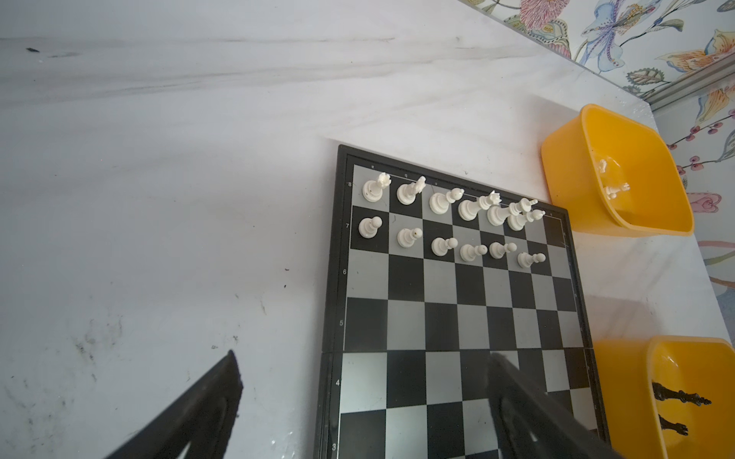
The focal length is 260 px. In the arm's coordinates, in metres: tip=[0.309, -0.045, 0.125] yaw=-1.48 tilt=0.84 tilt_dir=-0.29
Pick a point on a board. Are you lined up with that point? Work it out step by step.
Board: at (441, 326)
Going straight down, the gripper lands at: (303, 338)
Offset right in the picture ≈ 0.116 m
Offset up in the picture ≈ 0.006 m
Picture right, in the arm's axes = (cos(yaw), sin(yaw)) = (cos(-1.48), sin(-1.48)) = (0.091, -0.996)
Picture up, in the arm's axes = (-sin(yaw), cos(yaw)) = (0.996, 0.091)
Move = offset right * picture right + offset up * picture up = 0.116 * (0.091, -0.996) + 0.006 * (0.996, 0.091) = (0.017, -0.115) m
Target = tip + move = (0.309, -0.045) + (0.017, -0.115) = (0.326, -0.160) m
Length of the move = sqrt(0.017^2 + (-0.115)^2) = 0.116 m
Lined up (within 0.02 m)? 0.116 >= 0.02, so no
